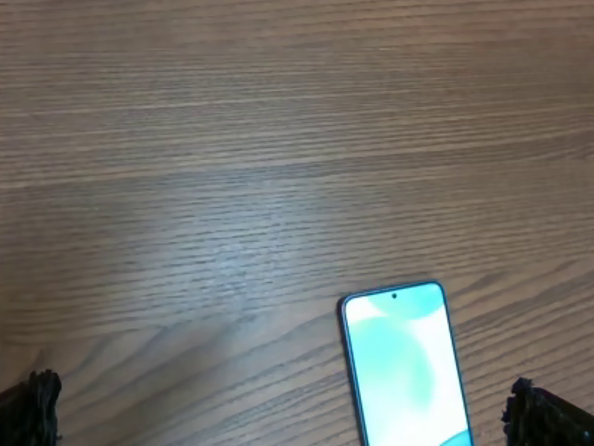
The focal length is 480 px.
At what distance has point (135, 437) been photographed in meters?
0.263

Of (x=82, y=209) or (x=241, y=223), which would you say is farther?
(x=241, y=223)

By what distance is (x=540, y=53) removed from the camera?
397 millimetres

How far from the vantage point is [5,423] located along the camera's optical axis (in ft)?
0.256

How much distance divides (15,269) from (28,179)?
0.051 metres

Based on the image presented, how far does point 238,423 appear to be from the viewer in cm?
28.0

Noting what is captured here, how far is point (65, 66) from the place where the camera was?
0.937ft

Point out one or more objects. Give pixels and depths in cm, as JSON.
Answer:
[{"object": "phone", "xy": [412, 405], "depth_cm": 30.5}]

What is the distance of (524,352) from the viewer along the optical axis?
0.346 metres

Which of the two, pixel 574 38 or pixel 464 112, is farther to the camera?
pixel 574 38

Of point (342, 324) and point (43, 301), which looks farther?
point (342, 324)

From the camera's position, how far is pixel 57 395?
0.252 metres

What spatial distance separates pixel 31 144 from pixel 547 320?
0.371 m

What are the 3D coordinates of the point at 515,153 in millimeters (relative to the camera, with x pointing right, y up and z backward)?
(169, 54, -373)

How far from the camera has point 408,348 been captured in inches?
12.24

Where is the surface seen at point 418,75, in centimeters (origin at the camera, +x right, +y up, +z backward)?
(9.0, 10.9, -35.9)

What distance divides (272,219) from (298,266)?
0.035 m

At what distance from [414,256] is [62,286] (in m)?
0.225
